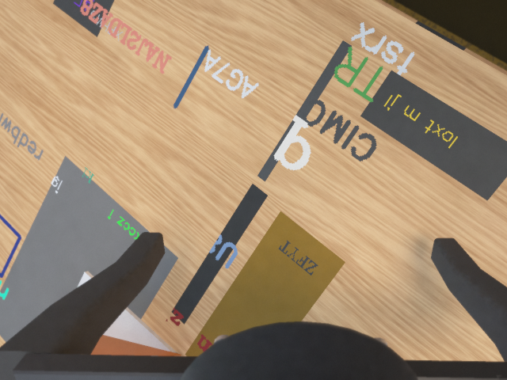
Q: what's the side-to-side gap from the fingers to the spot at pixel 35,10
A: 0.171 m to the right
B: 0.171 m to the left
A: B
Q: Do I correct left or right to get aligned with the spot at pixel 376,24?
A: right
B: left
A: A
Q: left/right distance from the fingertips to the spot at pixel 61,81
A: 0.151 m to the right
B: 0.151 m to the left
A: B
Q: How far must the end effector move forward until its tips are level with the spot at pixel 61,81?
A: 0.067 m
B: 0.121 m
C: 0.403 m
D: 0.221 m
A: B
